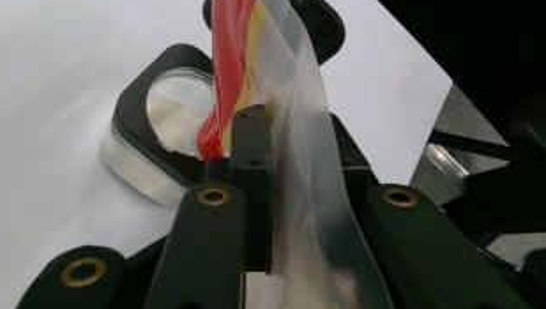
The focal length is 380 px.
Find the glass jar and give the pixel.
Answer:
(161, 128)

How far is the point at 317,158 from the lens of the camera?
0.280 feet

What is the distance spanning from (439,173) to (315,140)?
1.597m

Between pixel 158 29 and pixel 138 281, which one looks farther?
pixel 158 29

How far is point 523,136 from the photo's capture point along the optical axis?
42.3cm

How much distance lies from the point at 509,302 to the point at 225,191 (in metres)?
0.048

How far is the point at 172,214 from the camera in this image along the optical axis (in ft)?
0.916

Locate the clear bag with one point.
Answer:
(285, 89)

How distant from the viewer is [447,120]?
158.8cm

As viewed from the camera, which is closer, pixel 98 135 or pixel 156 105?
pixel 98 135

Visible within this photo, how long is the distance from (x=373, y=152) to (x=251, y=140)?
1.074ft

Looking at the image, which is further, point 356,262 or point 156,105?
point 156,105

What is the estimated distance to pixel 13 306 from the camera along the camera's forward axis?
0.714ft

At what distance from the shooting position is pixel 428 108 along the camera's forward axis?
1.532 ft

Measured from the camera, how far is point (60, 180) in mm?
247

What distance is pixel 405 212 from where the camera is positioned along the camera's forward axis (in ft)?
0.237

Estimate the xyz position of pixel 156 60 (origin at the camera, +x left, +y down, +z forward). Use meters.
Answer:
(0.069, -0.055, 0.218)

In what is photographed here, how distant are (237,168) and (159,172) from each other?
0.147m

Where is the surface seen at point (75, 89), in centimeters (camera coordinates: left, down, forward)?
(14.6, -4.8, 26.8)
